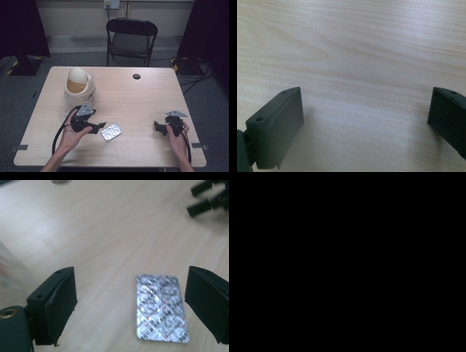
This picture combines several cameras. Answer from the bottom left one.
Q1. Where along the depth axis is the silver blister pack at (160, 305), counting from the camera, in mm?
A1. It's about 195 mm away.

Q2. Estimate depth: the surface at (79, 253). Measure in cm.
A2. The surface at (79, 253) sits about 25.7 cm away.

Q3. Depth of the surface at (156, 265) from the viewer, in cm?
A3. Estimated at 24.2 cm.

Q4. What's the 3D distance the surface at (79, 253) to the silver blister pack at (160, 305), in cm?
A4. About 15.0 cm apart.

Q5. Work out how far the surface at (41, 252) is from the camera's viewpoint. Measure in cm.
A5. 25.9 cm, roughly.

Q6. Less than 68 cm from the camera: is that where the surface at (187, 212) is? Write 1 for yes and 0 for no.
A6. 1

